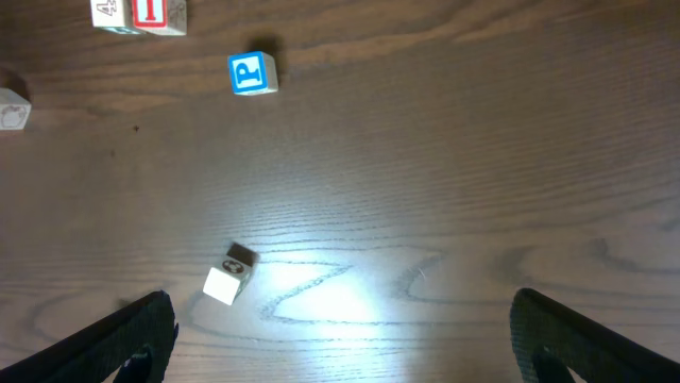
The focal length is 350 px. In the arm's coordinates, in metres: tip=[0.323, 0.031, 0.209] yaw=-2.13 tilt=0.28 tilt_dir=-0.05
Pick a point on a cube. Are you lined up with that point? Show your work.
Cube: at (251, 65)
Spot straight below the gripper: (372, 183)
Error right in the image ≈ -0.097 m
Error up in the image ≈ 0.099 m
Image right, in the arm's axes = (cos(yaw), sin(yaw)) = (cos(-2.13), sin(-2.13)) = (-0.531, -0.848)
Image up, in the arm's axes = (-sin(yaw), cos(yaw)) = (0.848, -0.531)
Move = error right × image right + error up × image up = -0.097 × (-0.531, -0.848) + 0.099 × (0.848, -0.531) = (0.135, 0.030) m
Goal = tip + move = (0.323, 0.031) + (0.135, 0.030) = (0.458, 0.061) m
Distance to move = √(0.135² + 0.030²) = 0.138 m
Lined up (within 0.02 m)? 0.138 ≥ 0.02, so no
